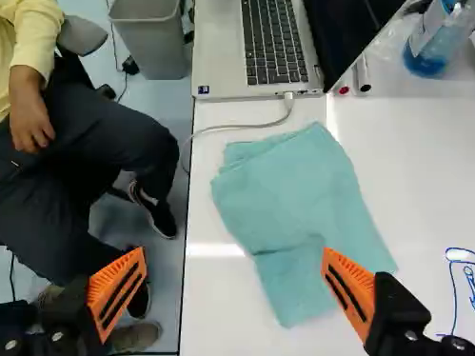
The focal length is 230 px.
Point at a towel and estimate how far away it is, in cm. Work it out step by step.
Pixel: (302, 205)
Edge pixels: (240, 245), (360, 191)
Span in pixels = √((360 − 240)² + (245 − 191)²) = 132 px
True span ≈ 17.6 cm
Depth = focal length × true span ÷ span in pixels = 230 × 17.6 ÷ 132 = 30.7 cm
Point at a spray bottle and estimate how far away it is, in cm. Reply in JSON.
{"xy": [449, 28], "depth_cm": 32.5}
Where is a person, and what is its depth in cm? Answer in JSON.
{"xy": [3, 80], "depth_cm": 51.4}
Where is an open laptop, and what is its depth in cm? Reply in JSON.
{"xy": [249, 46], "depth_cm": 41.7}
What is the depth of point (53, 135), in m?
0.501
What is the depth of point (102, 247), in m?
0.654
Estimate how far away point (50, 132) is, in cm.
49.4
